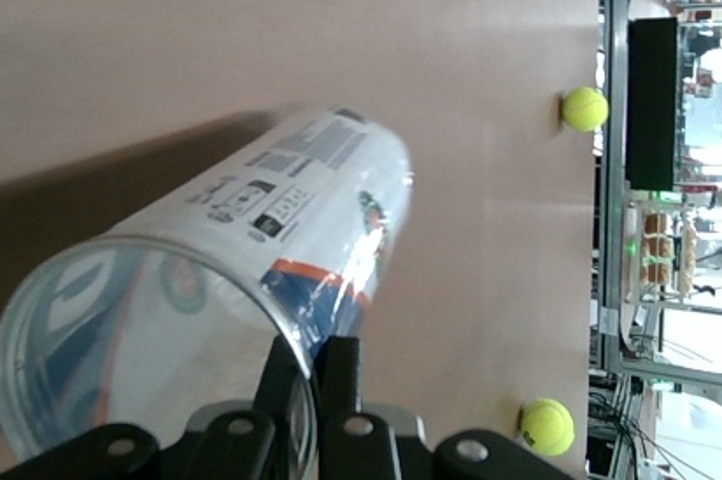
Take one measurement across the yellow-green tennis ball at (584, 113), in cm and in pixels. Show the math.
Real span: about 6.7 cm
Endpoints: (584, 86), (584, 130)
Span in the image = 130 - 86 = 44 px
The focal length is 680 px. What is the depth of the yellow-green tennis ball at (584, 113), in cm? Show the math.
Depth = focal length * real span / span in the image = 680 * 6.7 / 44 = 103.5 cm
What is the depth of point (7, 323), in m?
0.166
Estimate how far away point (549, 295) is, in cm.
101.4
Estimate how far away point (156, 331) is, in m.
0.204
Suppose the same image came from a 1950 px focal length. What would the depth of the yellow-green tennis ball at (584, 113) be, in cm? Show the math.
Depth = focal length * real span / span in the image = 1950 * 6.7 / 44 = 296.9 cm
